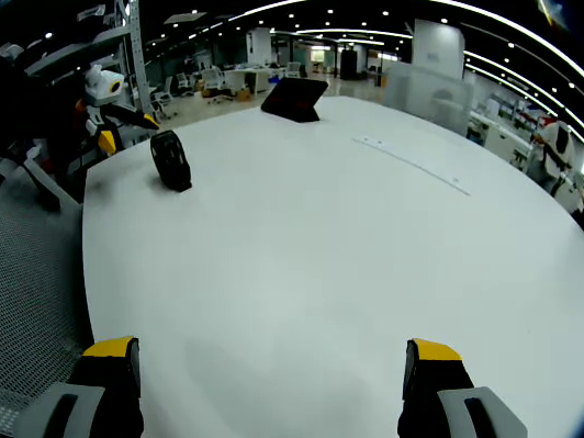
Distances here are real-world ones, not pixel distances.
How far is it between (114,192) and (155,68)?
6.158m

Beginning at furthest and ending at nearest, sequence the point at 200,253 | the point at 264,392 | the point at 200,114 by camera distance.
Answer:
1. the point at 200,114
2. the point at 200,253
3. the point at 264,392

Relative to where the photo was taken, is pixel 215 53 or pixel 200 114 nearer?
pixel 200 114

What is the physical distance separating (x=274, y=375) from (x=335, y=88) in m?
5.175

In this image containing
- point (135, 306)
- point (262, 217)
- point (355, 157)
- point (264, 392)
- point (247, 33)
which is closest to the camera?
point (264, 392)

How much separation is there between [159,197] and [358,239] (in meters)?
0.293

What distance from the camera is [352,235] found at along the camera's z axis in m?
0.265

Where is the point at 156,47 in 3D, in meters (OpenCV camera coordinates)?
(-3.266, -4.393, 3.906)

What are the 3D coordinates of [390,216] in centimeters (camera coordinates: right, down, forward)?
(13.3, -0.4, 29.6)

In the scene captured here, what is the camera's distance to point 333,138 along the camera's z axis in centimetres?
49.7

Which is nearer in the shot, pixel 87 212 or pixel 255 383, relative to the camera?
pixel 255 383

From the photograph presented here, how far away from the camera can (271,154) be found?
0.423 metres

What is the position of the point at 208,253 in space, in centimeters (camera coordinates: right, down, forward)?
(-9.1, 3.7, 23.8)

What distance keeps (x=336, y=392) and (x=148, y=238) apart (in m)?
0.264

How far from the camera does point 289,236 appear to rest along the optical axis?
262mm

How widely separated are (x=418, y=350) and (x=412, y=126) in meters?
0.769

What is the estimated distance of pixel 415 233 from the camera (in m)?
0.272

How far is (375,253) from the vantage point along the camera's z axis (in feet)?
0.806

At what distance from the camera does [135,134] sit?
0.970 m

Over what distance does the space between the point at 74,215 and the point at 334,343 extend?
1.508 feet

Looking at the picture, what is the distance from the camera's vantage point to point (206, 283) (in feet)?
0.682

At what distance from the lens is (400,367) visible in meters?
0.148
